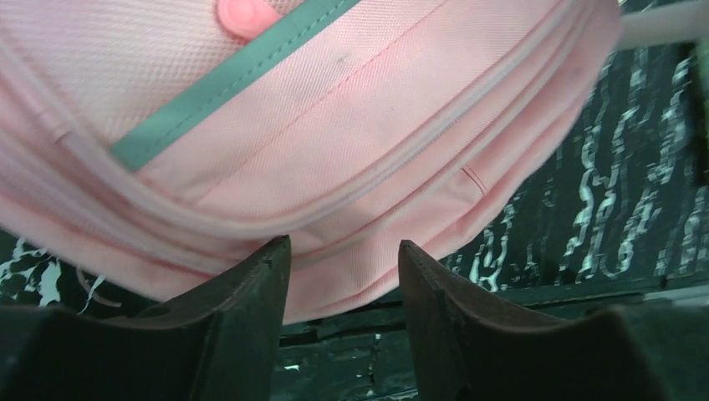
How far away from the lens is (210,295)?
8.6 cm

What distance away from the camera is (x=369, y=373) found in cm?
31.8

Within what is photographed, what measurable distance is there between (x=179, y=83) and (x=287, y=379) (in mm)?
247

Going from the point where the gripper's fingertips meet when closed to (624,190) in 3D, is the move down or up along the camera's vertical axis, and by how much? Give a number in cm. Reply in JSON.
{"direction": "up", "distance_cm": 3.3}

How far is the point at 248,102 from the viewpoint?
0.125 meters

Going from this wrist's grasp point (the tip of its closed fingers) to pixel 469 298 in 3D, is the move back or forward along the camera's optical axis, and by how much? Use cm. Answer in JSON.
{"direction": "back", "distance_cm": 6.2}

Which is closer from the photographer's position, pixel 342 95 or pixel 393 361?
pixel 342 95

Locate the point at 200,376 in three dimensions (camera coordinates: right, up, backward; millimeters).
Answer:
(-25, -30, -61)

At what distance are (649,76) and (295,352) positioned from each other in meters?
0.481

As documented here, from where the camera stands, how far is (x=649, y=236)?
0.473 m

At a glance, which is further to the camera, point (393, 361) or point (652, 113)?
point (652, 113)

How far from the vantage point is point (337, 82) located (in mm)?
133

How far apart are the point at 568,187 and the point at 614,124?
9.4cm

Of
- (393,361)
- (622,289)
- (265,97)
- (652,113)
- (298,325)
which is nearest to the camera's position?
(265,97)

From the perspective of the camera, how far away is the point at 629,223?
1.463 ft

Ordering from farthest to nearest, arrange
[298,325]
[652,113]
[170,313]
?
[652,113] > [298,325] > [170,313]

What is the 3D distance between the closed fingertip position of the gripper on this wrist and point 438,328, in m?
0.070

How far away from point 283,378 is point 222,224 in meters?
0.201

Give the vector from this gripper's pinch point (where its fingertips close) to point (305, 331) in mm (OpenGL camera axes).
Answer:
(-31, -83, -136)

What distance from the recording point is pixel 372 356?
1.038ft

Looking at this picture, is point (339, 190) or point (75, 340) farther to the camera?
point (339, 190)

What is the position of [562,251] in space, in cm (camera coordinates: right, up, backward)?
(23.8, -5.3, -39.8)

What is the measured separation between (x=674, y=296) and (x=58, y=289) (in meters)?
0.745

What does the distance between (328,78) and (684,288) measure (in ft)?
2.274

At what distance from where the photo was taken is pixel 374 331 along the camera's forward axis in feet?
1.027

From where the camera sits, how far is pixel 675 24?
245 mm

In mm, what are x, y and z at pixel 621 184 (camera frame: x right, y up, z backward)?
(324, 24, -423)
